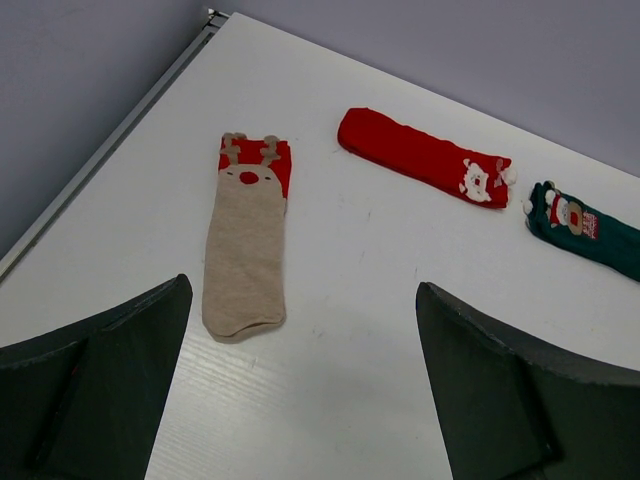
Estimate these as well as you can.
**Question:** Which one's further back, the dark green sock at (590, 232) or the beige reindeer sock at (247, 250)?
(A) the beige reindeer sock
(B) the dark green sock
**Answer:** B

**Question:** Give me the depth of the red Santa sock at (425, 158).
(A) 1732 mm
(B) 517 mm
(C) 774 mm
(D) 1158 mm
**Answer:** B

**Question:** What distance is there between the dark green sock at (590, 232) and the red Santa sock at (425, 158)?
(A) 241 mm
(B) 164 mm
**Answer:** A

